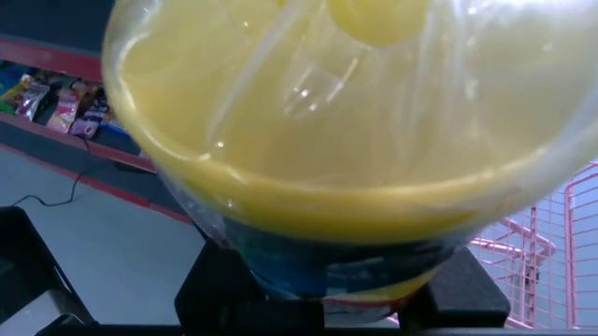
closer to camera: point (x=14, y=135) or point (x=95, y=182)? point (x=95, y=182)
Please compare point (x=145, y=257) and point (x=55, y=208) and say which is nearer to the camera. point (x=145, y=257)
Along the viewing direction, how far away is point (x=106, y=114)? 1.00 m
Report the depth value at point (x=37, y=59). 0.56 m
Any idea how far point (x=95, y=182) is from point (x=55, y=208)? 0.31 m
